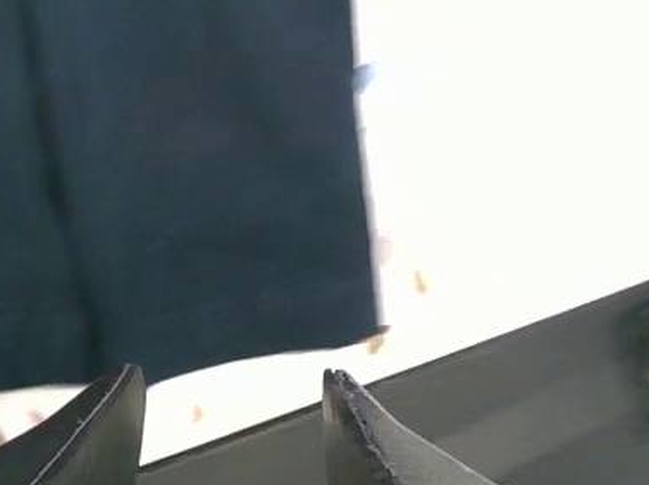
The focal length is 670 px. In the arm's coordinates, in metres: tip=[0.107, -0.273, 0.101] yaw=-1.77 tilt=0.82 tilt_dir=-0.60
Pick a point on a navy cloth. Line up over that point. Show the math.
Navy cloth: at (33, 116)
Going straight down, the gripper lands at: (141, 324)
Gap right in the image ≈ -0.034 m
Gap up in the image ≈ 0.068 m
Image right, in the arm's axes = (cos(yaw), sin(yaw)) = (cos(-1.77), sin(-1.77)) = (-0.198, -0.980)
Image up, in the arm's axes = (-sin(yaw), cos(yaw)) = (0.980, -0.198)
Move = gap right × image right + gap up × image up = -0.034 × (-0.198, -0.980) + 0.068 × (0.980, -0.198) = (0.073, 0.020) m
New position = tip + move = (0.107, -0.273) + (0.073, 0.020) = (0.180, -0.253) m
Distance to move = √(0.073² + 0.020²) = 0.076 m
Lined up already (within 0.02 m)? 0.076 ≥ 0.02, so no
